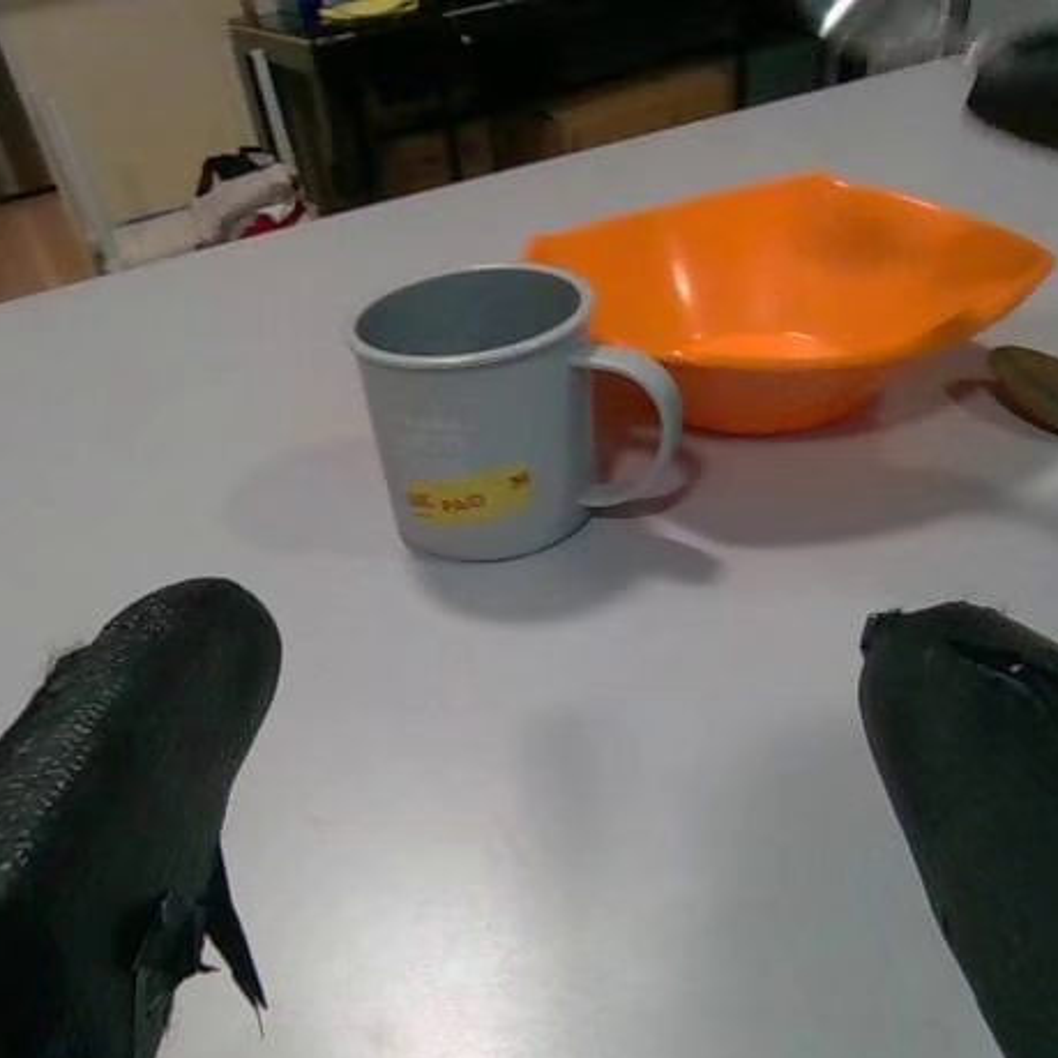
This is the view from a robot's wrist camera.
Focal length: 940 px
Query: What would you say the width of the mug is?
Result: 9.2 cm
Query: How far into the scene is the mug, counting from the camera?
Result: I'd say 27.0 cm.
